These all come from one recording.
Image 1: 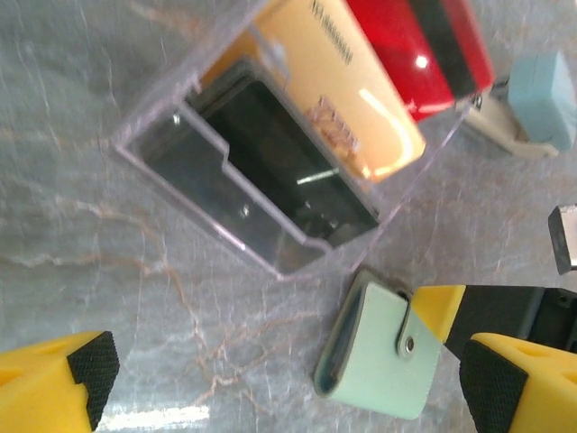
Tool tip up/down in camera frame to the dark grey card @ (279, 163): up
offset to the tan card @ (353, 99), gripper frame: right 2.5 cm; up 5.3 cm; forward 8.0 cm
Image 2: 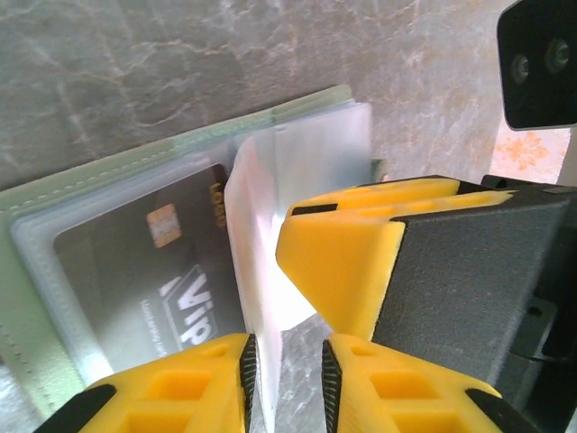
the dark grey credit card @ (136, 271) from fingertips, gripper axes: left 4.6 cm; up 1.1 cm; forward 1.9 cm
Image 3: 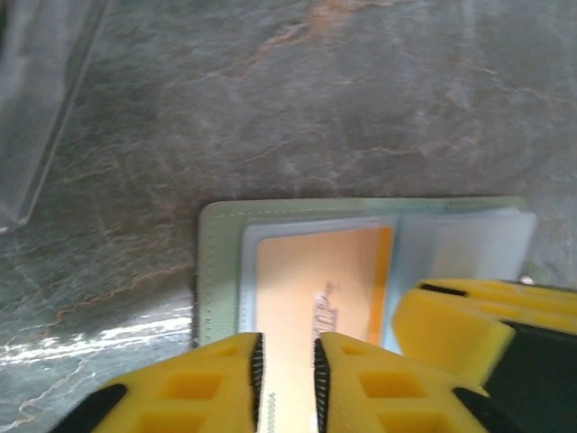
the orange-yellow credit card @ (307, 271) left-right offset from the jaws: right 0.6 cm
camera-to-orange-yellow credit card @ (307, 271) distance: 11.7 cm
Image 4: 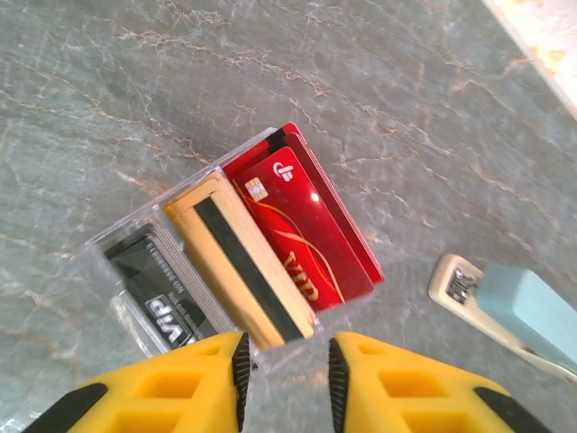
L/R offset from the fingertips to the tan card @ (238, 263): left 2.5 cm
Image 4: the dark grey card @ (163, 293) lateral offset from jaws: left 6.1 cm
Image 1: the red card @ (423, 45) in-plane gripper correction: right 5.6 cm; up 7.3 cm
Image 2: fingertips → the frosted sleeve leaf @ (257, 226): 5.5 cm
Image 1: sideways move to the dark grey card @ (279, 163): left 0.4 cm
